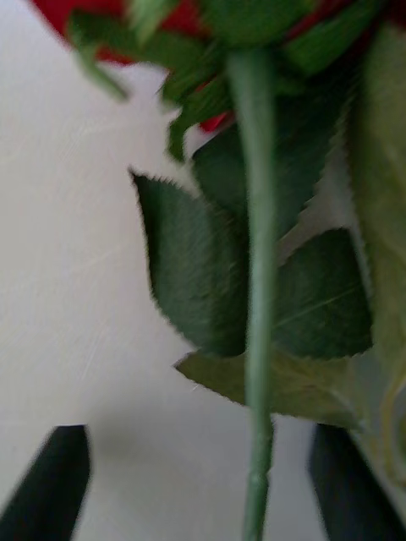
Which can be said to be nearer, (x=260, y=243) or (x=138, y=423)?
(x=260, y=243)

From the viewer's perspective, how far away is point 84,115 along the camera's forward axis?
10.3 centimetres

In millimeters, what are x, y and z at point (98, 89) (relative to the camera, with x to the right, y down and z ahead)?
(-32, -56, 102)

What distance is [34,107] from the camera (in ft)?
0.341

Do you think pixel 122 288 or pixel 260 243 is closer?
pixel 260 243

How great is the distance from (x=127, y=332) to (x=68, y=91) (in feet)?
0.256

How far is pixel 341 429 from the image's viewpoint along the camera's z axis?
9.8 centimetres

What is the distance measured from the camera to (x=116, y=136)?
103mm

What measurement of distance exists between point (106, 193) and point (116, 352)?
51 millimetres

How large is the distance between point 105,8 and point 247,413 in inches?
4.30

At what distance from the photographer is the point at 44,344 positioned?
0.356ft

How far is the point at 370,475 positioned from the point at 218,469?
0.150 ft

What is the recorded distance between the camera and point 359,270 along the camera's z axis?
0.286 ft

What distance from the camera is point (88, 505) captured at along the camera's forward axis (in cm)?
11.1

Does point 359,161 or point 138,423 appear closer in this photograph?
point 359,161

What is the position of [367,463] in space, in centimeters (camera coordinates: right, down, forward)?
(4.5, 5.2, 8.8)

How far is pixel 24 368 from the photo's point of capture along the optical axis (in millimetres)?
109

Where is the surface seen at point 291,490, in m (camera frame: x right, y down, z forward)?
(0.029, 0.071, 0.106)

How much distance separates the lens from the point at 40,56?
0.103 meters
